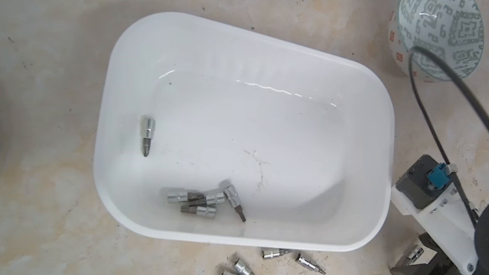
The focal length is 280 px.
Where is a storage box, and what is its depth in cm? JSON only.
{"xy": [260, 126], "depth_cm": 29.3}
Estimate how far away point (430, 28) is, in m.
0.341
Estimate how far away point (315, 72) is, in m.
0.276
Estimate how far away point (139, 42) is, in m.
0.230
